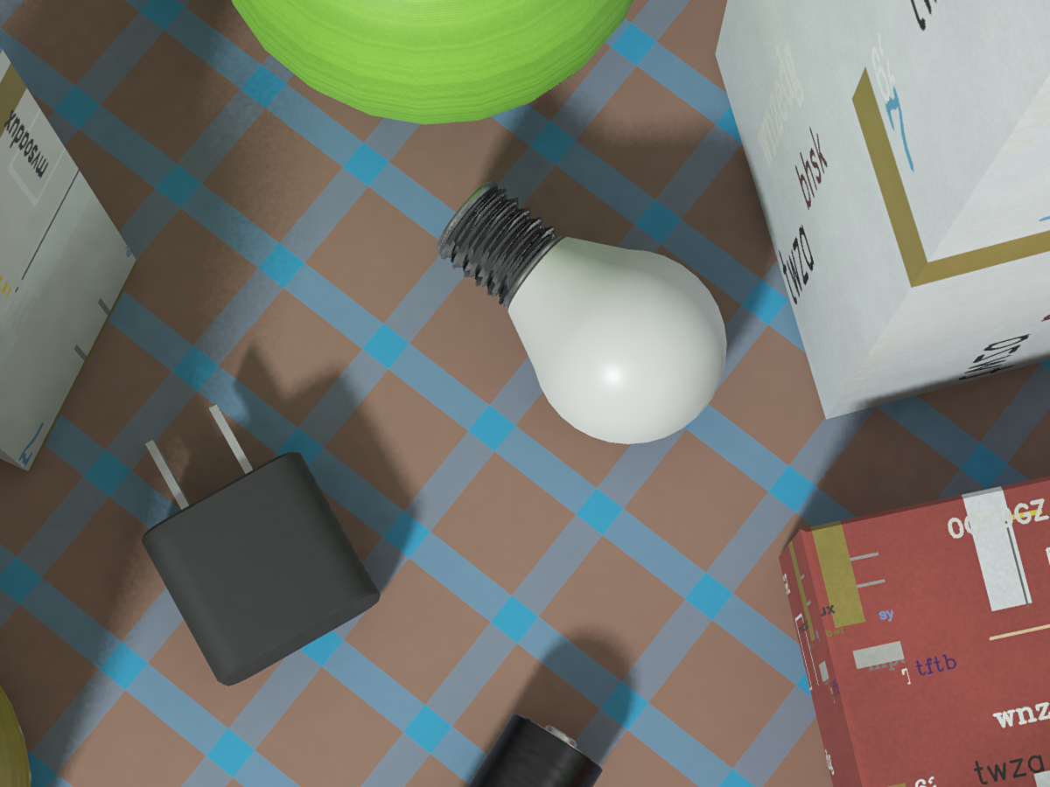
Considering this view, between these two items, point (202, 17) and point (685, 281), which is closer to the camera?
point (685, 281)

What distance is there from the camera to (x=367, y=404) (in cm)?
41.7

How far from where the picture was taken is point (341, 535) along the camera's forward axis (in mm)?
396

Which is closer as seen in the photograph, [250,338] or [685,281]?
[685,281]

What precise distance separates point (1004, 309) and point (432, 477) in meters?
0.111

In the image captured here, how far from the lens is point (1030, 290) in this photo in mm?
349

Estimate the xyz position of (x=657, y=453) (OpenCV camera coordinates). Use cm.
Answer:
(2.4, 1.1, 41.5)

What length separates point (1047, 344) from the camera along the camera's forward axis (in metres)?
0.401

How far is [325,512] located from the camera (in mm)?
396

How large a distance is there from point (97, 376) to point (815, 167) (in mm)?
139

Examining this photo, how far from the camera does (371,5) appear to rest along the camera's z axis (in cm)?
36.9

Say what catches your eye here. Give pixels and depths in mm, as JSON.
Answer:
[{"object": "bulb", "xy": [595, 320], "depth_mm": 387}]

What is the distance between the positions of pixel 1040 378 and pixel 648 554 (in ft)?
0.258

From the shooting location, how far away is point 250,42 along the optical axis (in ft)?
1.415

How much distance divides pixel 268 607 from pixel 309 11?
0.329ft

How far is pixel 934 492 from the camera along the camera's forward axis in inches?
16.28

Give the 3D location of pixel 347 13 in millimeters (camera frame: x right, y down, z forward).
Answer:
(-29, -61, 371)

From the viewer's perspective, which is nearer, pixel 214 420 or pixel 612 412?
pixel 612 412
